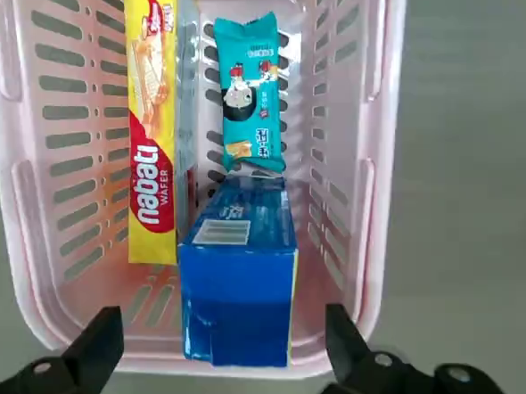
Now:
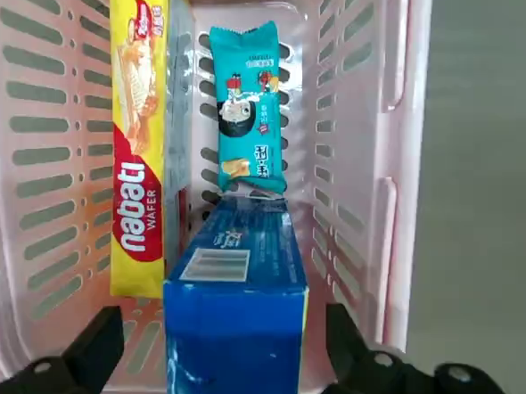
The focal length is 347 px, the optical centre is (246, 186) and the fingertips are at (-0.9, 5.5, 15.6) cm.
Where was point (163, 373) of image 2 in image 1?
[179, 323]
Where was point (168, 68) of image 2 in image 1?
[177, 58]
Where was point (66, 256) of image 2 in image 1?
[90, 228]
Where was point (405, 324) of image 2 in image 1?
[380, 291]
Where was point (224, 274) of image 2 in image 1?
[228, 239]
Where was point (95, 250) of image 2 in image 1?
[114, 223]
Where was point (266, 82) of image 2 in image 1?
[266, 70]
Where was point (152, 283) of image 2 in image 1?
[165, 251]
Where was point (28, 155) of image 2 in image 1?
[58, 140]
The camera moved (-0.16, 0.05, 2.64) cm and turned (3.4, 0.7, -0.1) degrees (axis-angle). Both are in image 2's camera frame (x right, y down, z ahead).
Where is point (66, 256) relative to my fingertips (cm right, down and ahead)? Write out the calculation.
Same point in image 1: (90, 228)
Lens distortion: small
With the camera's turn undone = (90, 228) rotated by (-3.4, -0.7, 0.1) degrees = (83, 249)
Parallax in x = 83 - 66 = 17 px
Pixels from centre = 83 - 246 = -163 px
Depth = (focal length * move right - pixels from centre * move ahead) / parallax = (347 * (-0.16) - (-163) * 2.64) / 17 = (-55.52 - (-430.32)) / 17 = 374.8 / 17 = 22.0 cm
Right of the camera = (x - centre x) * depth / focal length = (66 - 246) * 22.0 / 347 = -11.4 cm
Down from the camera = (y - centre y) * depth / focal length = (256 - 186) * 22.0 / 347 = 4.4 cm
From the fingertips = (right, down, depth) - fingertips = (-11.4, 4.4, 22.0) - (-0.9, 5.5, 15.6) = (-10.5, -1.1, 6.4) cm
If I closed now, would that point be between the fingertips? no
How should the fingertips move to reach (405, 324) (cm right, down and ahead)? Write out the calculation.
Same point in image 1: (380, 291)
Lens distortion: small
With the camera's turn undone = (380, 291) rotated by (-3.4, -0.7, 0.1) degrees = (378, 314)
Parallax in x = 378 - 405 = -27 px
Pixels from centre = 378 - 246 = 132 px
Depth = (focal length * move right - pixels from centre * move ahead) / parallax = (347 * (-0.16) - 132 * 2.64) / (-27) = (-55.52 - 348.48) / (-27) = -404 / (-27) = 15.0 cm
Right of the camera = (x - centre x) * depth / focal length = (405 - 246) * 15.0 / 347 = 6.9 cm
Down from the camera = (y - centre y) * depth / focal length = (324 - 186) * 15.0 / 347 = 6.0 cm
From the fingertips = (right, down, depth) - fingertips = (6.9, 6.0, 15.0) - (-0.9, 5.5, 15.6) = (7.8, 0.5, -0.6) cm
If I closed now, would that point be between the fingertips? no
